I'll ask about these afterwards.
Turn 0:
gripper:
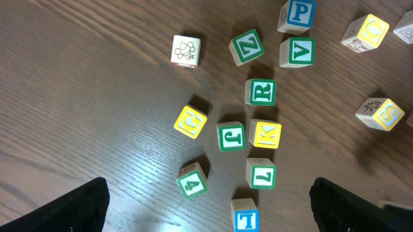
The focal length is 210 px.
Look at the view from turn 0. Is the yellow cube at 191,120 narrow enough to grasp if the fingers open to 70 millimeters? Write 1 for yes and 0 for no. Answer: 1
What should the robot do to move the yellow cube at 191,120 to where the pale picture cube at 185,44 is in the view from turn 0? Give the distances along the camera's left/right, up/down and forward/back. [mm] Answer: 6 millimeters left, 85 millimeters up, 9 millimeters back
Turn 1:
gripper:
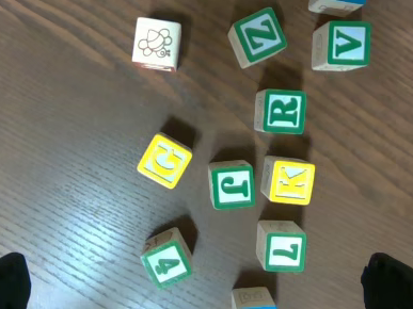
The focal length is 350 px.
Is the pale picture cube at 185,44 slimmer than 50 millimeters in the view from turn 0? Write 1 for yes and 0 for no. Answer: 1
